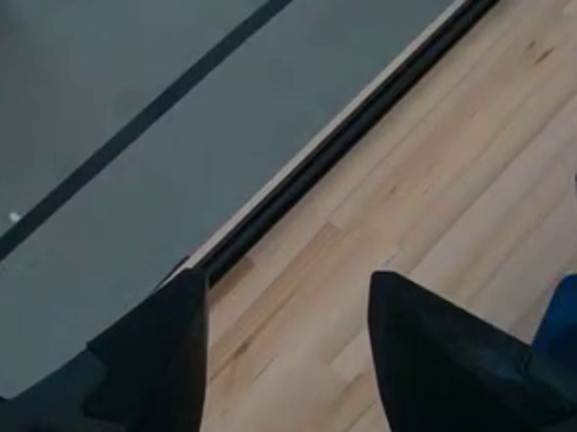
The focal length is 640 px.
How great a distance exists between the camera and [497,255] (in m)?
0.57

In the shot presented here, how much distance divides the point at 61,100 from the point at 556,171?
185.2 centimetres

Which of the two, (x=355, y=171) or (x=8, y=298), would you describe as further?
(x=8, y=298)

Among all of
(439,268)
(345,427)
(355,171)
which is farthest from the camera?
(355,171)

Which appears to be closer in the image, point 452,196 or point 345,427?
point 345,427

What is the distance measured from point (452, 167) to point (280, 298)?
20.9 cm

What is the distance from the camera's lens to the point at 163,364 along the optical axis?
0.07 m

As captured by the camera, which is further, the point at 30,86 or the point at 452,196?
the point at 30,86

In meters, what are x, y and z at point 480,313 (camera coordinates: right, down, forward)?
(0.159, 0.081, 0.545)

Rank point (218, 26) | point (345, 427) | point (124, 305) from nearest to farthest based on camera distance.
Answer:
point (345, 427) → point (124, 305) → point (218, 26)

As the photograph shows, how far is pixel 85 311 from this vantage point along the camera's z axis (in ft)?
5.40

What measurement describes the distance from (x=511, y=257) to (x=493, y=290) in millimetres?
35

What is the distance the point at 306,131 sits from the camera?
1.83 meters

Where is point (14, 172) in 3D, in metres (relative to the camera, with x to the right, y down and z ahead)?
(-0.877, -0.137, 1.959)

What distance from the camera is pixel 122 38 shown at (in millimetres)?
2221

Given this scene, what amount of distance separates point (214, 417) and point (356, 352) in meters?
0.13

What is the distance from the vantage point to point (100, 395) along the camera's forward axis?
0.06 meters

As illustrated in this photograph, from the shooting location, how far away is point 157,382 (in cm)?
6.6

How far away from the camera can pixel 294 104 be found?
1.89 meters

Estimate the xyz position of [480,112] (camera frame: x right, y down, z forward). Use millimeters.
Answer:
(191, -105, 650)

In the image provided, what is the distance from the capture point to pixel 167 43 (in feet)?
7.07

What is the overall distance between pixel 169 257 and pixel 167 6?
105.8 cm

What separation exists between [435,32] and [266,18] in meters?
1.52
